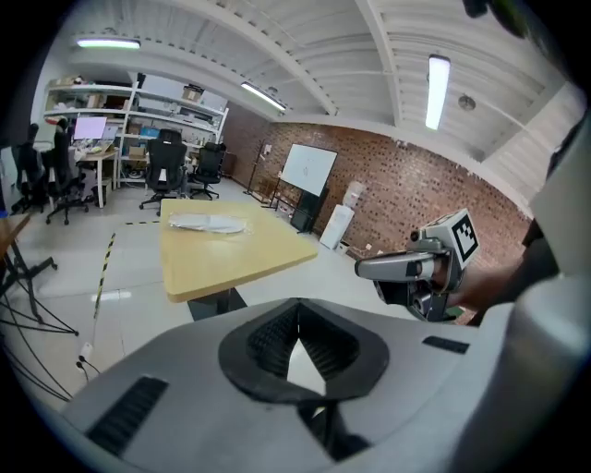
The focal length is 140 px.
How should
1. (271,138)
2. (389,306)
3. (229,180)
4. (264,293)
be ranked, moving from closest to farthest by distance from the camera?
1. (264,293)
2. (389,306)
3. (271,138)
4. (229,180)

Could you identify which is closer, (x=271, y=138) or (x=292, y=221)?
(x=292, y=221)

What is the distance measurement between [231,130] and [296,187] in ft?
17.339

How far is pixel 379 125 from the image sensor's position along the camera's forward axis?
2.111 m

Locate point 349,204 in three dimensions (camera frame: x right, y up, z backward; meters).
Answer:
(0.986, 0.512, -2.495)

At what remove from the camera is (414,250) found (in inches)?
7.18

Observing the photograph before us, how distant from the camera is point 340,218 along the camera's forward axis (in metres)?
2.533

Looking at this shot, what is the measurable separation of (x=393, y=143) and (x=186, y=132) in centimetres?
436.4

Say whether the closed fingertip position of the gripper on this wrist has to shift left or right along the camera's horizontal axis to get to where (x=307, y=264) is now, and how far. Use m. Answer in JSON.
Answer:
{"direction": "right", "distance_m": 0.149}

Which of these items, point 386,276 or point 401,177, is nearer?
point 386,276

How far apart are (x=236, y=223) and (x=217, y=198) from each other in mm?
2856

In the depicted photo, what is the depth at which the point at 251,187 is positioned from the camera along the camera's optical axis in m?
4.340

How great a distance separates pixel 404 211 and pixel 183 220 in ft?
9.459

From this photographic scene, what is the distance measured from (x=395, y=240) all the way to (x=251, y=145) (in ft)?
16.972

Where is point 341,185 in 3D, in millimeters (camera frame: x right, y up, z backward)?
(927, 978, -2764)

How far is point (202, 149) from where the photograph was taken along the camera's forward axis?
2.329 m

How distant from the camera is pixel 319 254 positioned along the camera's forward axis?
2.338m

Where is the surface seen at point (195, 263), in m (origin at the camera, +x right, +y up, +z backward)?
(-0.271, -0.085, -0.321)

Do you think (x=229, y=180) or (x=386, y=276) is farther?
(x=229, y=180)

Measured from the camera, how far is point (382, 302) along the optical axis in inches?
67.95

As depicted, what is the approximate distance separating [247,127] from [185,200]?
5.659 meters

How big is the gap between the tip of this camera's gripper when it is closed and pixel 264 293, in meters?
1.249

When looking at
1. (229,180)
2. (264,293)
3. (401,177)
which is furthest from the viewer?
(229,180)

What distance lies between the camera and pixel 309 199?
283.9 centimetres

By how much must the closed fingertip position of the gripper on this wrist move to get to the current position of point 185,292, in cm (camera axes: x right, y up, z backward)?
(-25.0, -7.8, -13.2)

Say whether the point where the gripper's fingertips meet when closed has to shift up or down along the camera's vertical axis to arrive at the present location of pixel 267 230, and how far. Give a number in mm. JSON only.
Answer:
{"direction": "up", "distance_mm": 61}

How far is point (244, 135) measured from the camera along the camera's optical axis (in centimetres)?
464.3
